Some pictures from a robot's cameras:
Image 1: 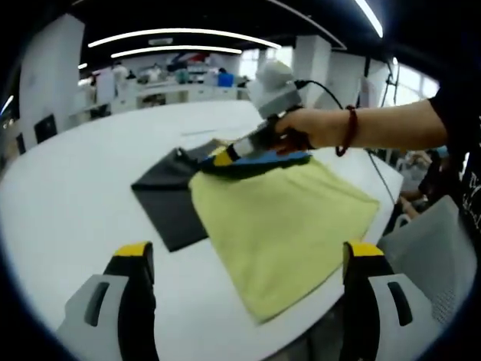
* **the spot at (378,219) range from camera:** 25 cm
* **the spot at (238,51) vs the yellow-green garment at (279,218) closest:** the yellow-green garment at (279,218)
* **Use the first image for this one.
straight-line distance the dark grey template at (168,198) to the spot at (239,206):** 13 cm
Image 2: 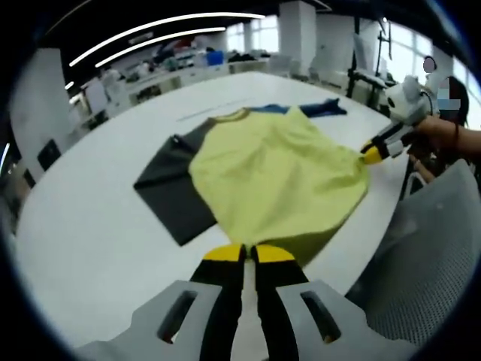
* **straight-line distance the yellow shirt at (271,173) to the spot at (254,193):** 5 cm
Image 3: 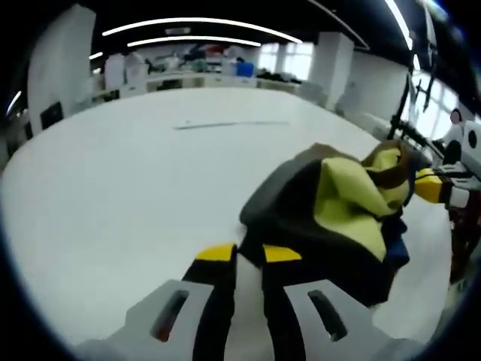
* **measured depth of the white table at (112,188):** 15 cm
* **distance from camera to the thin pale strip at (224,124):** 33 cm
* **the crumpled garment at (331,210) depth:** 10 cm
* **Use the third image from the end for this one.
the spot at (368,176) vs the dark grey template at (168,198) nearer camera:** the dark grey template at (168,198)
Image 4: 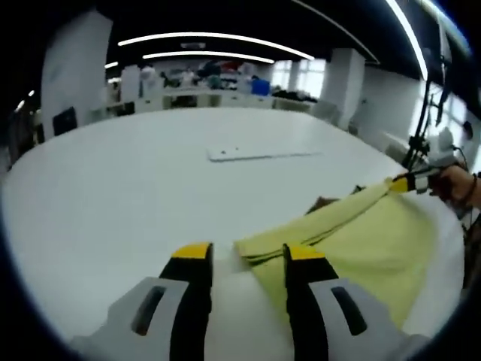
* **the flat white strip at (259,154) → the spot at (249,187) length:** 12 cm
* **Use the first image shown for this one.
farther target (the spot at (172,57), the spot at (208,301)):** the spot at (172,57)
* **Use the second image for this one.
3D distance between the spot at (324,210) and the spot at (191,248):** 18 cm
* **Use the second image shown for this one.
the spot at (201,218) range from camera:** 21 cm
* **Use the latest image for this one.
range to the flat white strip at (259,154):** 34 cm
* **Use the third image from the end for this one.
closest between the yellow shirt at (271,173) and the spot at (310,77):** the yellow shirt at (271,173)
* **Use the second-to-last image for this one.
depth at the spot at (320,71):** 328 cm
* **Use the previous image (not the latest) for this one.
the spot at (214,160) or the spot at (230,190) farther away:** the spot at (214,160)
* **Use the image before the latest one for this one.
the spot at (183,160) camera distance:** 21 cm
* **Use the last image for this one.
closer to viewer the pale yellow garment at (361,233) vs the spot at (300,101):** the pale yellow garment at (361,233)
